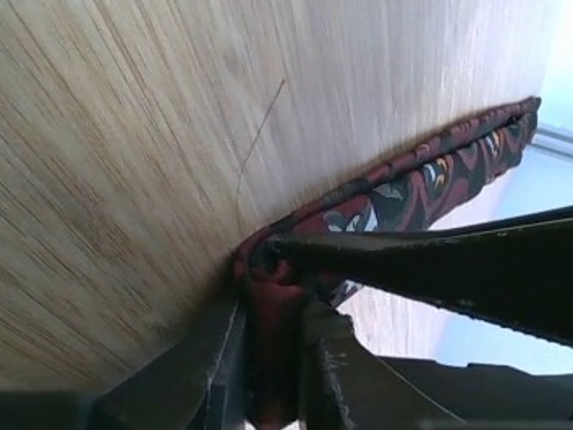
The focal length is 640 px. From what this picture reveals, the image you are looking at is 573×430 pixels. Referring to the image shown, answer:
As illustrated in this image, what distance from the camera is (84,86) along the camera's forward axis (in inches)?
3.33

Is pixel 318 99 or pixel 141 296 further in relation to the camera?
pixel 318 99

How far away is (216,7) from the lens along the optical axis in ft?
0.345

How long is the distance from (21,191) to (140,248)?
0.103 feet

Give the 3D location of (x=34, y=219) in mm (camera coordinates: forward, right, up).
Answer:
(85, -34, -1)

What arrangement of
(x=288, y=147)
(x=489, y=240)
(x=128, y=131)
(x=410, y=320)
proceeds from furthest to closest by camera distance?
1. (x=410, y=320)
2. (x=288, y=147)
3. (x=489, y=240)
4. (x=128, y=131)

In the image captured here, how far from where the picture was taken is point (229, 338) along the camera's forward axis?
0.106 meters

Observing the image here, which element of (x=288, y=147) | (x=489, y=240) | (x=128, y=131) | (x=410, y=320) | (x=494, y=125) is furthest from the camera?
(x=410, y=320)

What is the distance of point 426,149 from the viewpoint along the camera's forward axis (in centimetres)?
26.8

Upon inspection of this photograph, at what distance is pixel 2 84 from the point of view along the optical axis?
7.2 centimetres

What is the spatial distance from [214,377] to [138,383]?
1.0cm

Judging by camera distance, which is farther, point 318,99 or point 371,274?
point 318,99

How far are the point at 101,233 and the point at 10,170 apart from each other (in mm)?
23

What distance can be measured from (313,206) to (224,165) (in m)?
0.054

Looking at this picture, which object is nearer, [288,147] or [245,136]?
[245,136]

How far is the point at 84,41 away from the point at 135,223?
0.034 meters

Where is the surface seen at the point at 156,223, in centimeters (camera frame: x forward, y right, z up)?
(11.1, -2.3, -0.2)

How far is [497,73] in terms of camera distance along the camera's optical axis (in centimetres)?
41.1

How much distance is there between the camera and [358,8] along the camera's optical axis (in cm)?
16.1

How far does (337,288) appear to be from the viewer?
17.2 centimetres

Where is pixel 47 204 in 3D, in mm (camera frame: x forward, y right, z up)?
(86, -32, 1)

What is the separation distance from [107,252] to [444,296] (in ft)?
0.213

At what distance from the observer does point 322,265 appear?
14.6 centimetres
